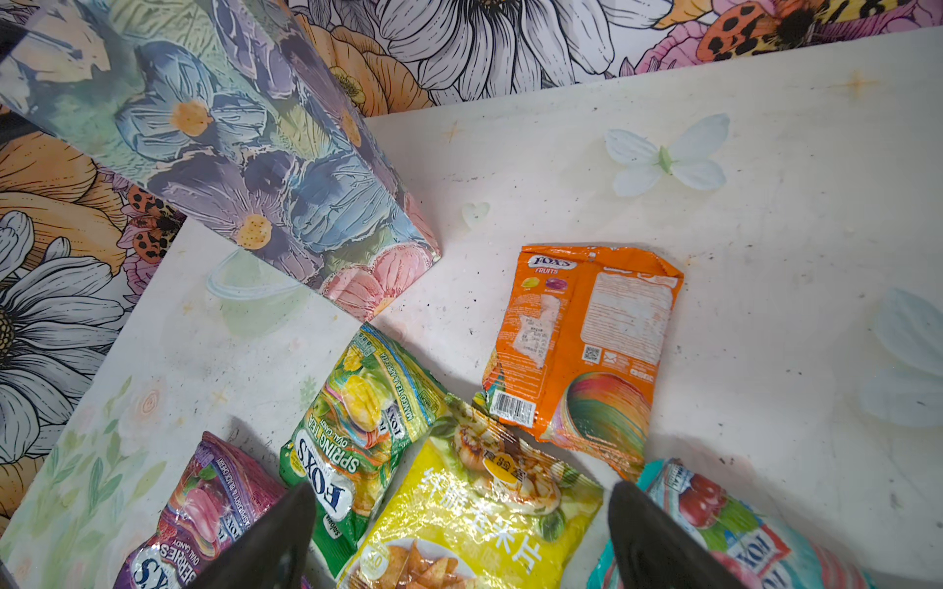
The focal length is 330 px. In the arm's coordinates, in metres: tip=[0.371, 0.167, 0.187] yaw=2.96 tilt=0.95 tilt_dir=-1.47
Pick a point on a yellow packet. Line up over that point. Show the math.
Yellow packet: at (489, 514)
Where the gripper would land: (547, 483)
Offset right in the image ≈ -0.038 m
Offset up in the image ≈ -0.018 m
Image right, in the arm's axes = (cos(yaw), sin(yaw)) = (cos(2.96), sin(2.96)) = (-0.984, 0.181)
Image up, in the arm's axes = (-sin(yaw), cos(yaw)) = (-0.181, -0.984)
Move = offset right × image right + offset up × image up = -0.038 × (-0.984, 0.181) + (-0.018) × (-0.181, -0.984) = (0.041, 0.011) m
Goal = tip + move = (0.371, 0.167) + (0.041, 0.011) = (0.412, 0.178) m
Distance to move = √(0.041² + 0.011²) = 0.042 m
Lined up to begin with (within 0.02 m)? 0.042 ≥ 0.02, so no
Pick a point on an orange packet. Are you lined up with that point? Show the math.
Orange packet: at (571, 371)
Where the gripper would land: (547, 483)
Offset right in the image ≈ 0.025 m
Offset up in the image ≈ 0.068 m
Image right, in the arm's axes = (cos(yaw), sin(yaw)) = (cos(2.96), sin(2.96)) = (-0.984, 0.181)
Image up, in the arm's axes = (-sin(yaw), cos(yaw)) = (-0.181, -0.984)
Move = offset right × image right + offset up × image up = 0.025 × (-0.984, 0.181) + 0.068 × (-0.181, -0.984) = (-0.037, -0.062) m
Goal = tip + move = (0.371, 0.167) + (-0.037, -0.062) = (0.334, 0.105) m
Distance to move = √((-0.037)² + (-0.062)²) = 0.072 m
Lined up (within 0.02 m)? 0.072 ≥ 0.02, so no
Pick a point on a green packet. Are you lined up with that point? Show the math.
Green packet: at (378, 403)
Where the gripper would land: (547, 483)
Offset right in the image ≈ -0.136 m
Offset up in the image ≈ 0.054 m
Image right, in the arm's axes = (cos(yaw), sin(yaw)) = (cos(2.96), sin(2.96)) = (-0.984, 0.181)
Image up, in the arm's axes = (-sin(yaw), cos(yaw)) = (-0.181, -0.984)
Move = offset right × image right + offset up × image up = -0.136 × (-0.984, 0.181) + 0.054 × (-0.181, -0.984) = (0.124, -0.078) m
Goal = tip + move = (0.371, 0.167) + (0.124, -0.078) = (0.495, 0.089) m
Distance to move = √(0.124² + (-0.078)²) = 0.146 m
Lined up (within 0.02 m)? 0.146 ≥ 0.02, so no
